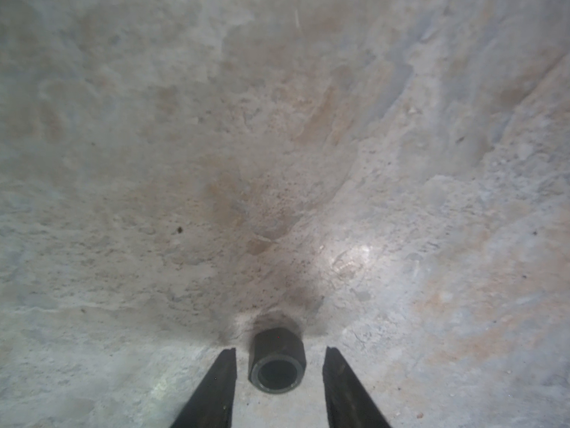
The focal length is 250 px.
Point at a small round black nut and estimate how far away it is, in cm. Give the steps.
Pixel: (276, 351)
Edges: (252, 358), (305, 363)
Size in pixels = sqrt((305 - 252)^2 + (363 - 358)^2) = 53 px
Physical size ≈ 2.0 cm
Depth = focal length * physical size / size in pixels = 250 * 2.0 / 53 = 9.4 cm
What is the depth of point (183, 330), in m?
0.100
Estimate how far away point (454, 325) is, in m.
0.108
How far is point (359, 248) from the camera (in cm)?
9.2
